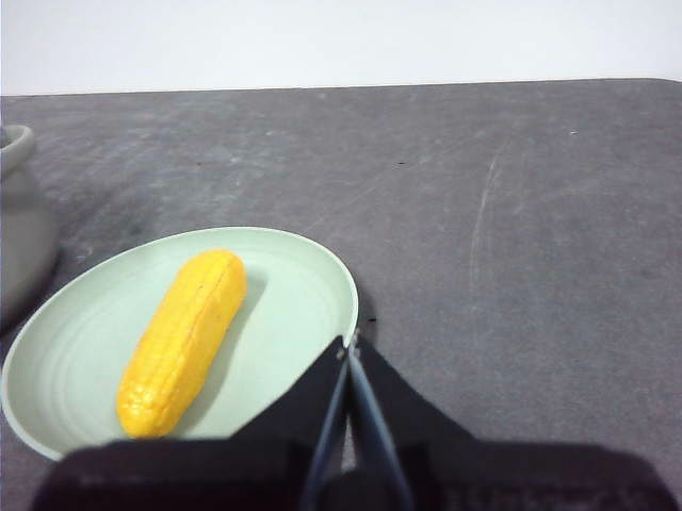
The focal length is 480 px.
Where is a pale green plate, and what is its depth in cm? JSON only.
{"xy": [69, 356], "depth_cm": 29.3}
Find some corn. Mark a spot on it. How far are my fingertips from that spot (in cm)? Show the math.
Where the fingertips would meet: at (349, 346), depth ≈ 13.4 cm
Corn: at (164, 377), depth ≈ 23.4 cm
Forward = object depth − fingertip depth = 23.4 − 13.4 = 10.0 cm
Right of the fingertips ≈ -9.0 cm
Down from the fingertips ≈ 3.4 cm
Distance = √(forward² + right² + down²) = √(10.0² + (-9.0)² + 3.4²) = 13.9 cm
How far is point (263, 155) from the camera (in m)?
0.550
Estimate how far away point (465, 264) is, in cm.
35.1
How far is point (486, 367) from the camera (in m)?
0.271
